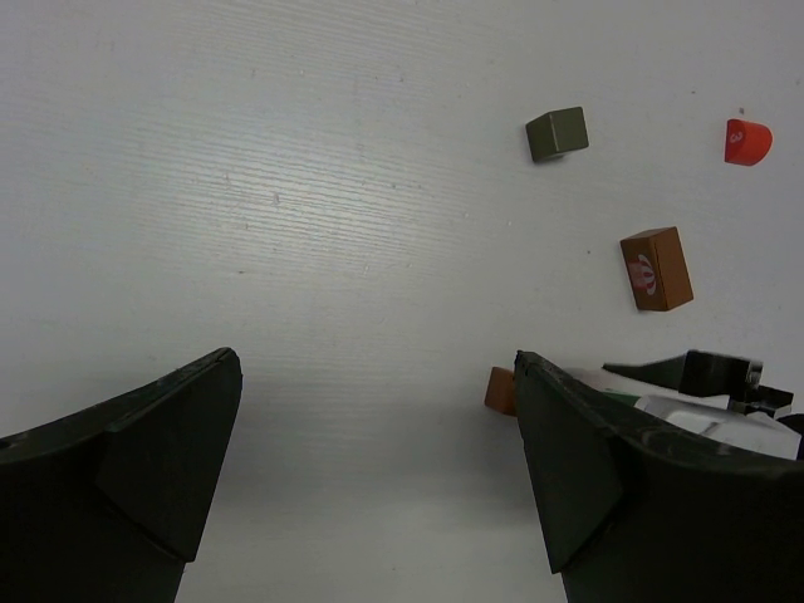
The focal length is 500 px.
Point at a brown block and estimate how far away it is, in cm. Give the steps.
Location: (656, 268)
Endpoints: (647, 231), (668, 309)
Size in the image = √((668 − 647)² + (309 − 231)²) = 81 px
True size ≈ 6.1 cm
Distance = focal length × true size / size in the image = 500 × 6.1 / 81 = 37.7 cm
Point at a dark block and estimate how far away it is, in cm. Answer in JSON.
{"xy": [557, 133], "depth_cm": 33.9}
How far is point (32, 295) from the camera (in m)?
0.280
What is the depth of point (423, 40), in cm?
33.9
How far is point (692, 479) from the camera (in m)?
0.060
